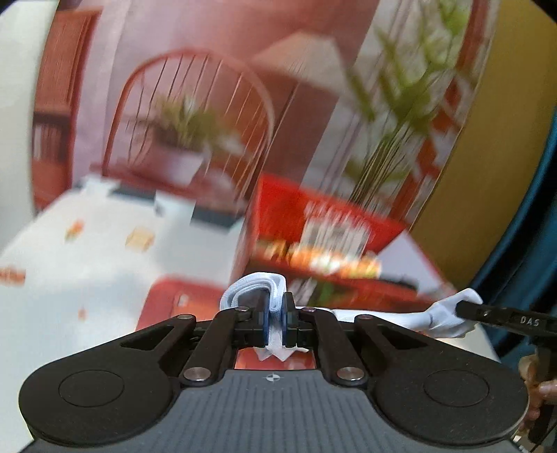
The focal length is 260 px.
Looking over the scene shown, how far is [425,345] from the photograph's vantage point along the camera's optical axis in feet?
0.22

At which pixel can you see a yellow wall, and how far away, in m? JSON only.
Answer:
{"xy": [487, 146], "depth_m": 0.546}

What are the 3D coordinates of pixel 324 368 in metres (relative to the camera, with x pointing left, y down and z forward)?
(-0.014, 0.037, 0.065)

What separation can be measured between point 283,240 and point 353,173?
1.026 feet

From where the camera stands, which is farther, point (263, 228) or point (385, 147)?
point (385, 147)

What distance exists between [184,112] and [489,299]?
1047 mm

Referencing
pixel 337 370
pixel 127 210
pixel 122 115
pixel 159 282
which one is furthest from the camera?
pixel 122 115

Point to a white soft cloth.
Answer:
(277, 285)

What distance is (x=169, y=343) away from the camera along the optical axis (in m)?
0.07

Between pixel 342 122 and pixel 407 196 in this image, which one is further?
pixel 407 196

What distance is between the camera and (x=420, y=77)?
20.06 inches

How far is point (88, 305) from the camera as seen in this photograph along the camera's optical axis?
244 mm

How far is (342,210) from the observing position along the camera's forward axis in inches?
17.93

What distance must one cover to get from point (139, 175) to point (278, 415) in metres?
0.70

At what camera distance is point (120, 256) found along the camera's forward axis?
330mm

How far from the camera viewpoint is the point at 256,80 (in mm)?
520

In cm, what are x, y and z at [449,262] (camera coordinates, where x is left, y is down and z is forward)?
(-57.1, 8.8, 70.6)

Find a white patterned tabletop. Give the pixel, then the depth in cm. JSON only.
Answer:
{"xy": [87, 251], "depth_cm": 30.7}

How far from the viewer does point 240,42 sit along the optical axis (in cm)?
46.6

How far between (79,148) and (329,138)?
2.249 feet
